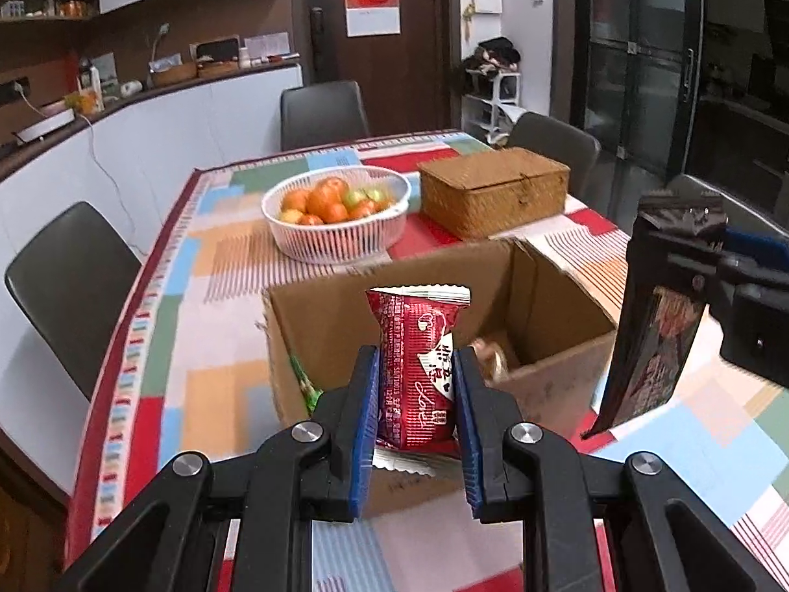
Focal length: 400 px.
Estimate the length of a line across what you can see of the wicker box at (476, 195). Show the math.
Physical size ≈ 29.1 cm
Endpoints: (420, 207), (570, 176)
Size in the image = sqrt((570 - 420)^2 + (207 - 176)^2) = 153 px
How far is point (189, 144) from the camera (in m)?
1.723
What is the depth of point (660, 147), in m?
1.439
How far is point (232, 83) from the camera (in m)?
1.661
